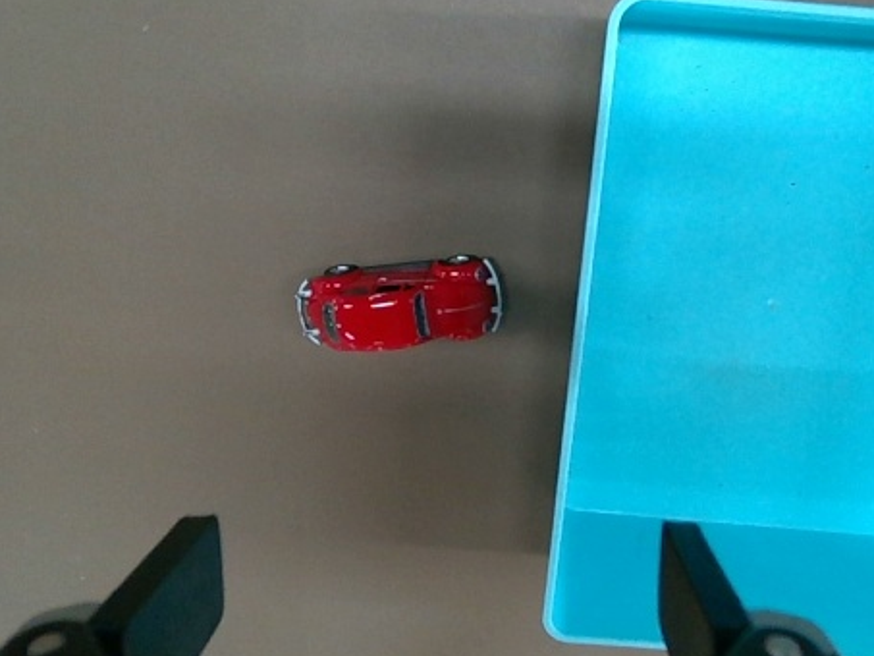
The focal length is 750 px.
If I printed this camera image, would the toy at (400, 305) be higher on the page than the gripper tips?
Yes
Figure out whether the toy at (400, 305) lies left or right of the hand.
Left
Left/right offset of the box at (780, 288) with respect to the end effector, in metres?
0.175 m to the right
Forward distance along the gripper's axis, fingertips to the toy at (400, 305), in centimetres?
24.0 cm
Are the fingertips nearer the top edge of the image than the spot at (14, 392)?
No
